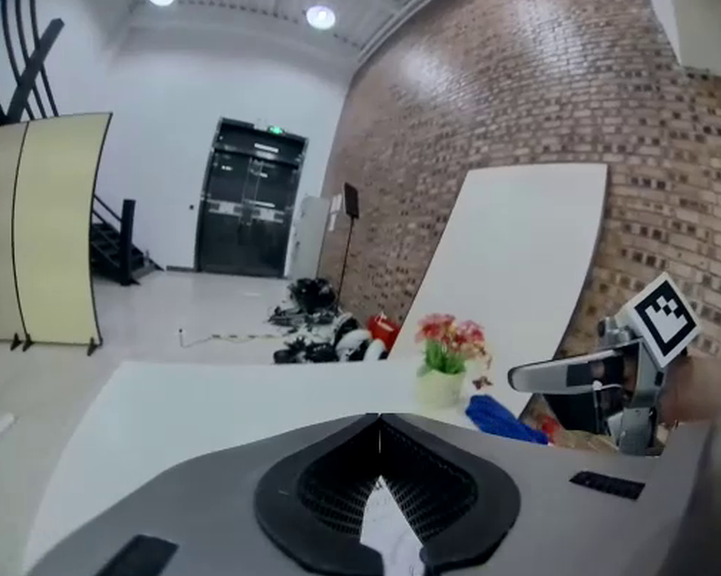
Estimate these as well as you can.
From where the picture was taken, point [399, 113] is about 229 centimetres away.
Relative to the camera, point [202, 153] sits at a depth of 349 centimetres.
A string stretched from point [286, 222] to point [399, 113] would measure 329 centimetres.
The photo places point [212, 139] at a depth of 350 centimetres.
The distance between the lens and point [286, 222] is 472 centimetres.
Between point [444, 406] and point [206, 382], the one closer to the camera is point [206, 382].
